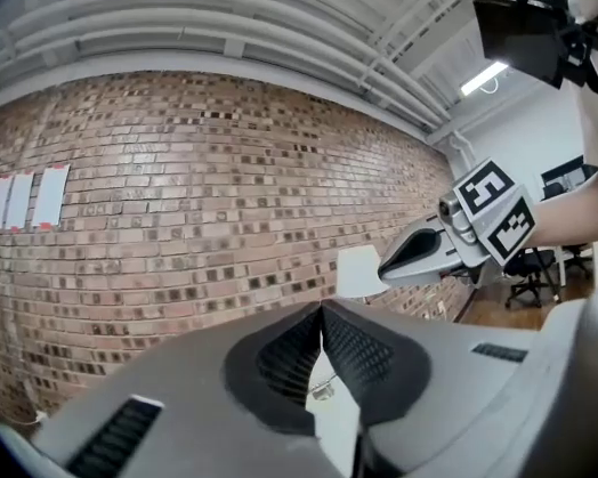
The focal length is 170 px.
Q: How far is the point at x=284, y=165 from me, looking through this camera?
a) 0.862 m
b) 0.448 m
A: a) 0.862 m
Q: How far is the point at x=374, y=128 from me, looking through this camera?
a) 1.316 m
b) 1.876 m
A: a) 1.316 m
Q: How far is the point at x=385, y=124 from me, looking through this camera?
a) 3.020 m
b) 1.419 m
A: b) 1.419 m
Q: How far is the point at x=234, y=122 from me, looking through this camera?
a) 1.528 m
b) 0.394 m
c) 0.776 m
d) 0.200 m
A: c) 0.776 m
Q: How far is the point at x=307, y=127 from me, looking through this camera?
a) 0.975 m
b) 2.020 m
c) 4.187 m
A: a) 0.975 m
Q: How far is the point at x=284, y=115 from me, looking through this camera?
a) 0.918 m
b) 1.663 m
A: a) 0.918 m
